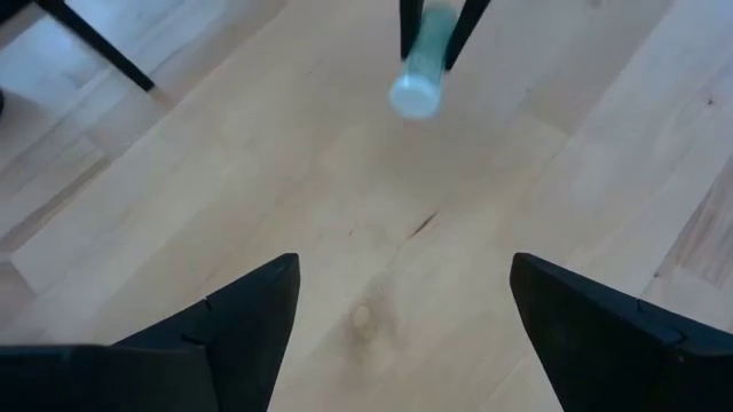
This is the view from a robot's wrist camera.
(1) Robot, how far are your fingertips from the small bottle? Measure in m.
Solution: About 0.116 m straight-line.
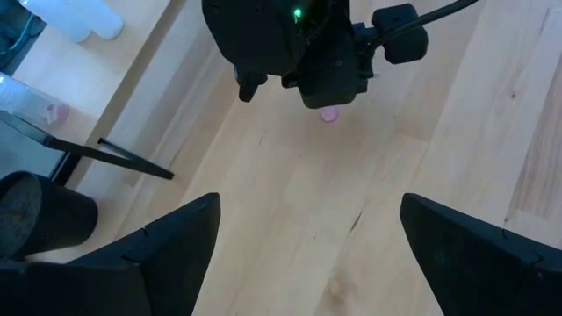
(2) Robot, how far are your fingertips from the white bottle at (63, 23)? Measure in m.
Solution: About 0.390 m straight-line.
